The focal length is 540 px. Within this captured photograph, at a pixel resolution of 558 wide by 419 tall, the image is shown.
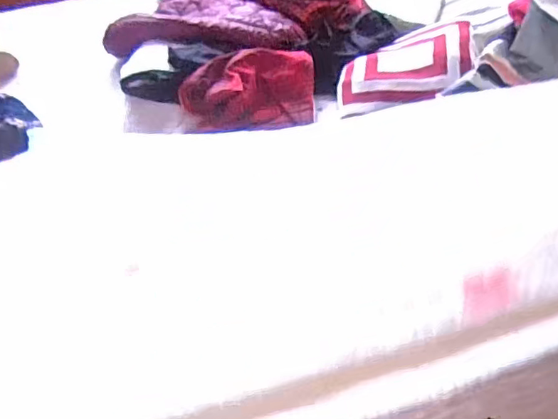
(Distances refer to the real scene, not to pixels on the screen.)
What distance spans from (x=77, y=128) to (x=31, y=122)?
4.13 inches

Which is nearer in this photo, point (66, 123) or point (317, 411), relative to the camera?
point (317, 411)

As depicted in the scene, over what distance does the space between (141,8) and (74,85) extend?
0.423 meters

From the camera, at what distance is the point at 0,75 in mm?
1193

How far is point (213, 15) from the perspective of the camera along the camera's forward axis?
3.588 ft

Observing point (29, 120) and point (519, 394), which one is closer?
point (519, 394)

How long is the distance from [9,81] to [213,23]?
1.682ft

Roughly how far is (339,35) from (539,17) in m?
0.468

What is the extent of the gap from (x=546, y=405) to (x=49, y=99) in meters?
1.064

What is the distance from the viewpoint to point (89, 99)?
3.815 ft

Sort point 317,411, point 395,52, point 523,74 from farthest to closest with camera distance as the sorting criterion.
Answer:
point 395,52
point 523,74
point 317,411

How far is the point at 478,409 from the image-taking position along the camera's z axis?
59.1 cm

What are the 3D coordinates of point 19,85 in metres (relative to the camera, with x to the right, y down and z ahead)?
(-0.583, -0.279, 1.201)

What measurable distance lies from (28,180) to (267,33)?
0.616m

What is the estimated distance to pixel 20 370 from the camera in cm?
37.2

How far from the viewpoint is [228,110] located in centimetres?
95.2

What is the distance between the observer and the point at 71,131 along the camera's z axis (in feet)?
3.236

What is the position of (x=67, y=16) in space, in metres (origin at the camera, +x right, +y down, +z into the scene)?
(-0.589, -0.538, 1.489)

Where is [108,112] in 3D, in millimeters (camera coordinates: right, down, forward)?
(-350, -198, 1100)

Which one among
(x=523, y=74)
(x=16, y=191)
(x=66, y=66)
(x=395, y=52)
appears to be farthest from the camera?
(x=66, y=66)

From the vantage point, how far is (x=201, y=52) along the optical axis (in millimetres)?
1008

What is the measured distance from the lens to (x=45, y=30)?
1409 millimetres

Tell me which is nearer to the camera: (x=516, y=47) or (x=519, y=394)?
(x=519, y=394)
